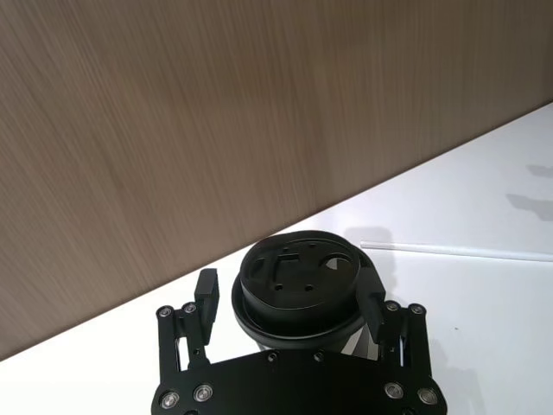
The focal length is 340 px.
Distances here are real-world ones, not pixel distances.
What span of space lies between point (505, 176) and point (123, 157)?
45.4 centimetres

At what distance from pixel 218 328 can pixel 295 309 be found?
0.553ft

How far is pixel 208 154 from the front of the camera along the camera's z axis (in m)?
0.36

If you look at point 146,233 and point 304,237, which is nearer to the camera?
point 304,237

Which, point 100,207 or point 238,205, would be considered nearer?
point 100,207

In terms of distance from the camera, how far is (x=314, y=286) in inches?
7.20

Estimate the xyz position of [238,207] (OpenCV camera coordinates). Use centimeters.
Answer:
(-4.5, 0.5, 39.7)

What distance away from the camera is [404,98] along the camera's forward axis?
1.470ft

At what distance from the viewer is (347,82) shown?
0.40 metres

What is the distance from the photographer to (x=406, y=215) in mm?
408

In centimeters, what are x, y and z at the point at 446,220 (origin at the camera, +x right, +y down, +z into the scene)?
(19.2, 2.0, 38.6)

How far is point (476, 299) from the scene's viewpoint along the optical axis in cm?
28.4

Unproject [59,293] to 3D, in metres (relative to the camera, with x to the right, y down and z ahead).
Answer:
(-0.221, 0.092, 0.341)

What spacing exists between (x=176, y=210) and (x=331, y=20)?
26.5 centimetres

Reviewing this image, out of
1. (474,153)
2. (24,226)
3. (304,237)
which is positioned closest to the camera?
(304,237)

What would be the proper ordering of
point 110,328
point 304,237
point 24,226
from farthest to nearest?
point 110,328
point 24,226
point 304,237

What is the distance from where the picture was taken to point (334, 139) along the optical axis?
1.386 feet

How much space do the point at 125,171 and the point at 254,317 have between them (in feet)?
0.72

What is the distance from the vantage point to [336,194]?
45.4cm

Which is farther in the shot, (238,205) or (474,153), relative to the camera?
(474,153)

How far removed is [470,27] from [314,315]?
1.547 feet

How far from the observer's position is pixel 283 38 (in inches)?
13.85

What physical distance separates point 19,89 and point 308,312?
0.29 m
